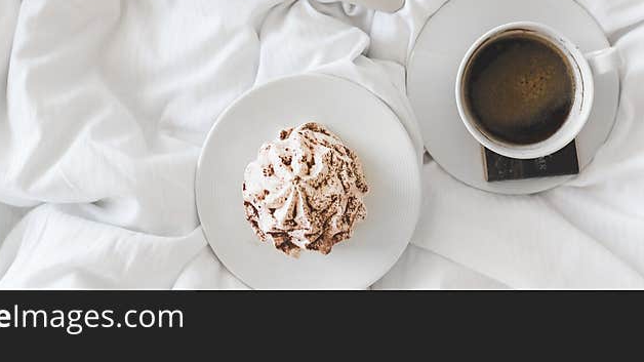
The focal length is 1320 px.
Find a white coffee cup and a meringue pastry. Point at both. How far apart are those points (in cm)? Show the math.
White coffee cup: pixel (580, 91), depth ≈ 97.0 cm
Meringue pastry: pixel (305, 190), depth ≈ 95.6 cm
Difference across the image ≈ 21.4 cm
Depth difference = 97.0 - 95.6 = 1.4 cm
Total distance = √(difference across the image² + depth difference²) = √(21.4² + 1.4²) = 21.4 cm
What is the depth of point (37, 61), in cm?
102.4
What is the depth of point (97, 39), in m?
1.05
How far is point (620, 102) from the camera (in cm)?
100.3
